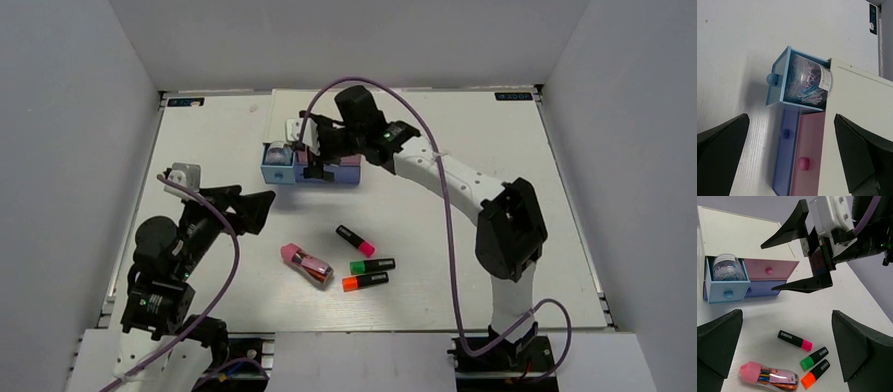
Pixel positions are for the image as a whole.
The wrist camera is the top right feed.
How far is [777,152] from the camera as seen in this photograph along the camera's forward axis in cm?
33.7

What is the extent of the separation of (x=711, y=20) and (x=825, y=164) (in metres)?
0.337

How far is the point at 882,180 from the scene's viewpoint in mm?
67

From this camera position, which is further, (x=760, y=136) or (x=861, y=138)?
(x=760, y=136)

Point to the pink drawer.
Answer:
(808, 154)

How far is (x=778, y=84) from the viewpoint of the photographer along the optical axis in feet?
0.707

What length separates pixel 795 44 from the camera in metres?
0.396

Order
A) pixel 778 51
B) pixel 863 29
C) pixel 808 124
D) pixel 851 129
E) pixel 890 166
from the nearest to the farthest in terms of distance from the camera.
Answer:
pixel 890 166 → pixel 851 129 → pixel 808 124 → pixel 778 51 → pixel 863 29

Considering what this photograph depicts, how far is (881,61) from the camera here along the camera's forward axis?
0.541m

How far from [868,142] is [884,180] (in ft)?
0.069

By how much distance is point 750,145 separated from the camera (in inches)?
12.47

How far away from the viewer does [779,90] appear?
0.200m

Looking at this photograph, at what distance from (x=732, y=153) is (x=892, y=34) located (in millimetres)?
610

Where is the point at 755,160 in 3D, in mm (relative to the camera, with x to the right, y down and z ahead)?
(-78, 125, 316)

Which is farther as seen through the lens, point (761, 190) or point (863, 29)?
point (863, 29)

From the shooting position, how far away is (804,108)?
218 mm

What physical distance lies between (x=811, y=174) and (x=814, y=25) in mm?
372

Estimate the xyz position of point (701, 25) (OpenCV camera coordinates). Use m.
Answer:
(-0.182, -0.141, 0.312)
